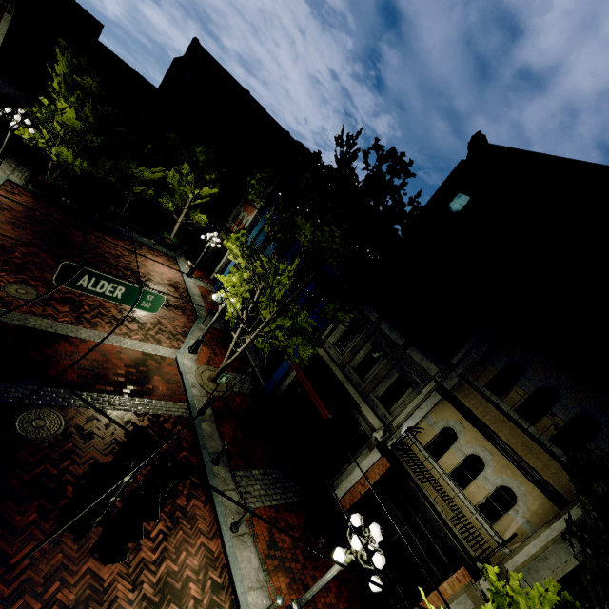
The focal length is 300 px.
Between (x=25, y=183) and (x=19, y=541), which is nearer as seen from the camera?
(x=19, y=541)

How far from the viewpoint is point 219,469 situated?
9.65 meters

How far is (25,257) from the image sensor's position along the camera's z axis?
1237 cm

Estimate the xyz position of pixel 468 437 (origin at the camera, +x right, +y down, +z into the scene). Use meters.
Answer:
(5.01, 4.05, 9.30)

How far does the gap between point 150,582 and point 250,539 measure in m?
2.73

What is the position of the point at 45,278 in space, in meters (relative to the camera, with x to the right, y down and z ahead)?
(-10.30, -1.04, 12.09)

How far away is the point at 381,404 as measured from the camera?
447 inches

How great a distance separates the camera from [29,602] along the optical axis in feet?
17.0

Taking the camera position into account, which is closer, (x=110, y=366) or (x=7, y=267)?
(x=110, y=366)

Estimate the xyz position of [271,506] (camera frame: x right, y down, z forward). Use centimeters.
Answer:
(-105, 649, 977)

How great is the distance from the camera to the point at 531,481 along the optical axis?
8047 millimetres

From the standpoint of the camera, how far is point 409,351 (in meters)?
11.2

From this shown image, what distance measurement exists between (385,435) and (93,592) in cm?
837

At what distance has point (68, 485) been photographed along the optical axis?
6.91 metres

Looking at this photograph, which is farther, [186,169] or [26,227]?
[186,169]

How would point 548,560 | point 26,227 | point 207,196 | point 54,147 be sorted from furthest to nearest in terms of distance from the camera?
1. point 207,196
2. point 54,147
3. point 26,227
4. point 548,560

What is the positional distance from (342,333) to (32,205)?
692 inches

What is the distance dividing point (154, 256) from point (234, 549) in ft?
59.4

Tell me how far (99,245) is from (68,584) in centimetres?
1603

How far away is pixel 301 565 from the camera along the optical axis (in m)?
8.73

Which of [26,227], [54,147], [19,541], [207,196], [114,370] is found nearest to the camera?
[19,541]

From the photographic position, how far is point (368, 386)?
38.8 feet

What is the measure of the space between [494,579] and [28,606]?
27.0 feet
